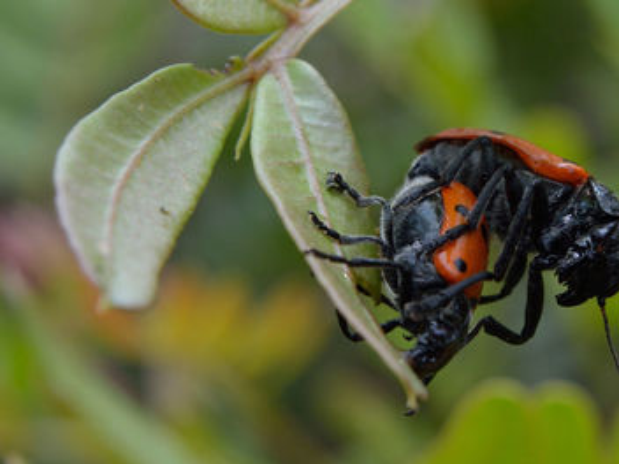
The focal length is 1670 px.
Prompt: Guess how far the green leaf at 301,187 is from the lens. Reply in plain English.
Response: Roughly 8.6 centimetres.

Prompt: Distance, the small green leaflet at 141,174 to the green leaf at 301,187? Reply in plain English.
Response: I'd say 0.8 centimetres.

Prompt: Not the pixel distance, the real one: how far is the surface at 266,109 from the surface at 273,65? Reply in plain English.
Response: Roughly 0.3 centimetres.

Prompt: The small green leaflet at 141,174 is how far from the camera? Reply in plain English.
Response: It's about 8.2 centimetres away.

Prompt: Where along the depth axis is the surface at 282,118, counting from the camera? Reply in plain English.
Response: Around 8.7 centimetres.

